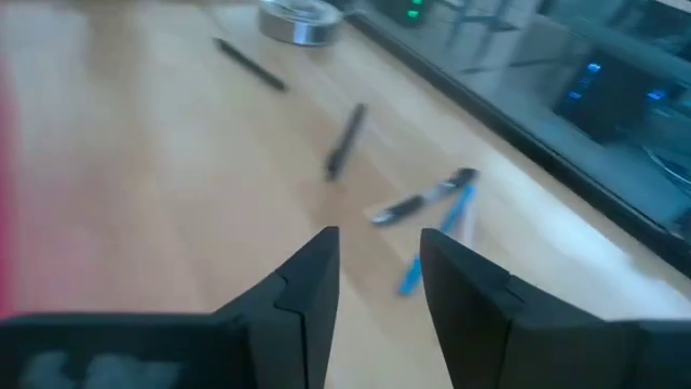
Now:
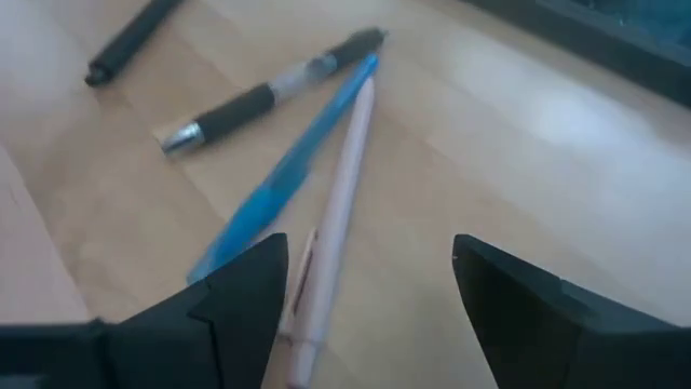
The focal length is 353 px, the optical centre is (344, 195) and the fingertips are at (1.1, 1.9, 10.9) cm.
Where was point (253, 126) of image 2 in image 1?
[412, 217]
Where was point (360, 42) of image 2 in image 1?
[465, 177]
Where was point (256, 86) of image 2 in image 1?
[413, 195]
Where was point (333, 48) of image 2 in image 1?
[449, 178]
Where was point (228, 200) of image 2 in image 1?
[406, 253]
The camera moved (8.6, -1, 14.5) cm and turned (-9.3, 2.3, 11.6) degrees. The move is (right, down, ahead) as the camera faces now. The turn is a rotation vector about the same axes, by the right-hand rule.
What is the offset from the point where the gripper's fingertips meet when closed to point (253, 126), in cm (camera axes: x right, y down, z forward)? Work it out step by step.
In image 1: (412, 217)
Lens distortion: small
With the camera's turn undone = (412, 217) rotated by (9.3, -2.3, -11.6) degrees = (395, 147)
Disparity in x = 395 - 253 = 142 px
Pixels from centre = 395 - 344 = 51 px
Depth = (focal length * move right - pixels from centre * move ahead) / disparity = (353 * 8.6 - 51 * 14.5) / 142 = (3035.8 - 739.5) / 142 = 2296.3 / 142 = 16.2 cm
Right of the camera = (x - centre x) * depth / focal length = (253 - 344) * 16.2 / 353 = -4.2 cm
Down from the camera = (y - centre y) * depth / focal length = (126 - 195) * 16.2 / 353 = -3.2 cm
Offset = (right, down, depth) - fingertips = (-4.2, -3.2, 16.2) - (1.1, 1.9, 10.9) = (-5.3, -5.1, 5.3) cm
Between the fingers? no
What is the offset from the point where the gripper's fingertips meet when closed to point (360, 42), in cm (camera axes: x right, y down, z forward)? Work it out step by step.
In image 1: (465, 177)
Lens distortion: small
With the camera's turn undone = (465, 177) rotated by (9.3, -2.3, -11.6) degrees = (440, 96)
Disparity in x = 440 - 360 = 80 px
Pixels from centre = 440 - 344 = 96 px
Depth = (focal length * move right - pixels from centre * move ahead) / disparity = (353 * 8.6 - 96 * 14.5) / 80 = (3035.8 - 1392) / 80 = 1643.8 / 80 = 20.5 cm
Right of the camera = (x - centre x) * depth / focal length = (360 - 344) * 20.5 / 353 = 0.9 cm
Down from the camera = (y - centre y) * depth / focal length = (42 - 195) * 20.5 / 353 = -8.9 cm
Offset = (right, down, depth) - fingertips = (0.9, -8.9, 20.5) - (1.1, 1.9, 10.9) = (-0.2, -10.8, 9.6) cm
Between the fingers? no
